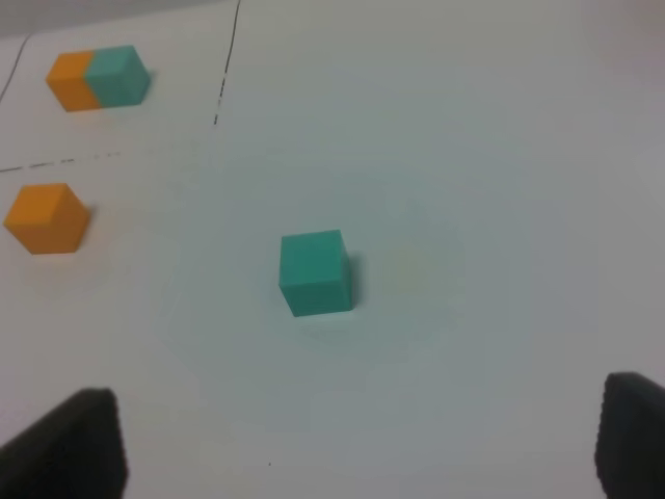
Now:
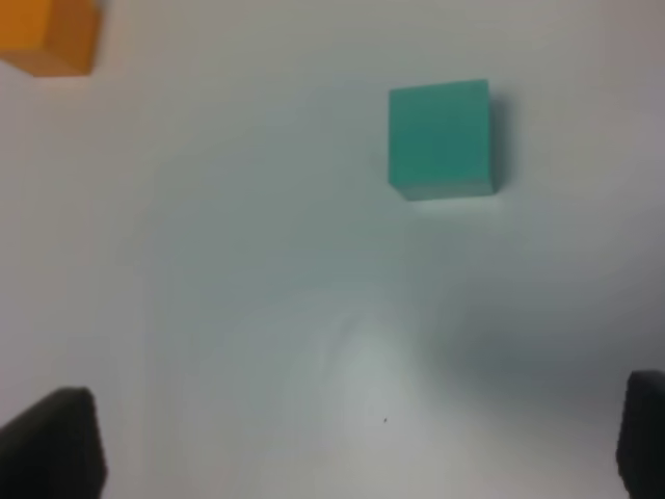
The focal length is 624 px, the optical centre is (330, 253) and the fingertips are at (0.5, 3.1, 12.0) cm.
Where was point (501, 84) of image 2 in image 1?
[354, 249]
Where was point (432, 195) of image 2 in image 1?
[310, 308]
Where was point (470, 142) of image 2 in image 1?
[330, 261]
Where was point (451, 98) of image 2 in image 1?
[319, 239]
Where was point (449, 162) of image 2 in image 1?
[317, 272]
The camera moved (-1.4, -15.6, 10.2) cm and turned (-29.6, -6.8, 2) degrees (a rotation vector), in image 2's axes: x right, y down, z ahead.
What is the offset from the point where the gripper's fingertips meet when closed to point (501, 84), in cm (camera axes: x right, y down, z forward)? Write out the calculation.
Same point in image 1: (354, 249)
Lens distortion: small
With the camera's turn undone = (354, 249) rotated by (29.6, 6.8, -2) degrees = (434, -112)
Disparity in y = -112 - 84 = -196 px
Pixels from centre = -112 - 253 = -365 px
Depth = (focal length · move down - pixels from centre · move ahead) / disparity = (624 · (-15.6) - (-365) · 10.2) / (-196) = (-9734.4 - (-3723)) / (-196) = -6011.4 / (-196) = 30.7 cm
Right of the camera ≈ 8.3 cm
Down from the camera ≈ -8.2 cm
Offset = (right, down, depth) - fingertips = (8.3, -8.2, 30.7) - (0.5, 3.1, 12.0) = (7.8, -11.3, 18.7) cm
Between the fingers? no
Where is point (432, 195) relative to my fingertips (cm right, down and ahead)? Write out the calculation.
Same point in image 1: (310, 308)
Lens distortion: small
With the camera's turn undone = (310, 308) rotated by (29.6, 6.8, -2) degrees = (384, -34)
Disparity in y = -34 - 195 = -229 px
Pixels from centre = -34 - 253 = -287 px
Depth = (focal length · move down - pixels from centre · move ahead) / disparity = (624 · (-15.6) - (-287) · 10.2) / (-229) = (-9734.4 - (-2927.4)) / (-229) = -6807 / (-229) = 29.7 cm
Right of the camera = (x - centre x) · depth / focal length = (432 - 330) · 29.7 / 624 = 4.9 cm
Down from the camera = (y - centre y) · depth / focal length = (195 - 253) · 29.7 / 624 = -2.8 cm
Offset = (right, down, depth) - fingertips = (4.9, -2.8, 29.7) - (0.5, 3.1, 12.0) = (4.4, -5.9, 17.7) cm
Between the fingers? no
